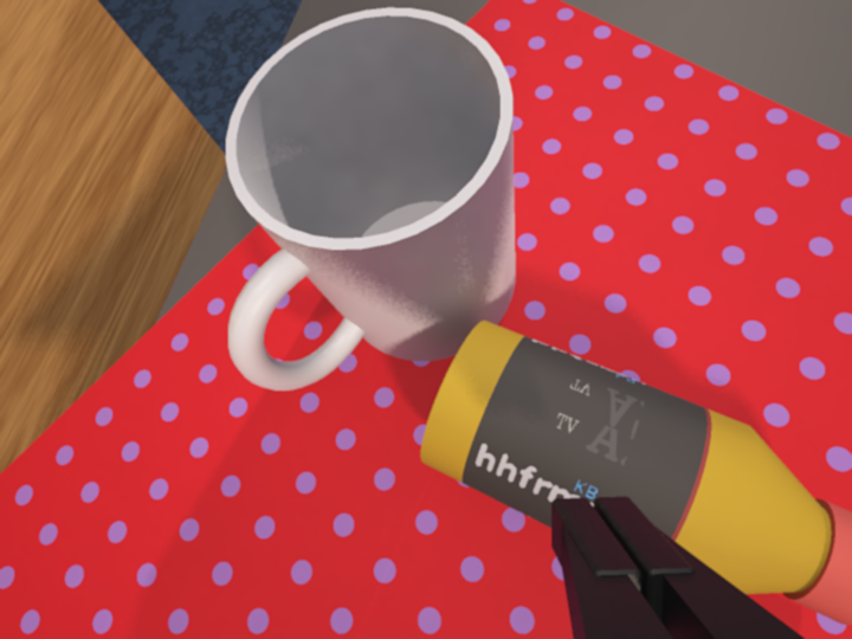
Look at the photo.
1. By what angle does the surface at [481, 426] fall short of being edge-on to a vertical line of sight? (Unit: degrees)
Approx. 67 deg
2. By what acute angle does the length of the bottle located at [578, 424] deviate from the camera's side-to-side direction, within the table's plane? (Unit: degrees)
Approx. 26 deg
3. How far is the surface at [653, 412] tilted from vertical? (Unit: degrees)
Approx. 57 deg
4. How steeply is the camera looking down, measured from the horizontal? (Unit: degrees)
Approx. 68 deg
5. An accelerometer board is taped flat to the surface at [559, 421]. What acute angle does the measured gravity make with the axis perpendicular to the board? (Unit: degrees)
Approx. 1 deg
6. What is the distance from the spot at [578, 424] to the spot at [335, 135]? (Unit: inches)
Approx. 5.0in
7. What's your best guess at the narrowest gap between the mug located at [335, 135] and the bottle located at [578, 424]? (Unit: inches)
Approx. 0.2in
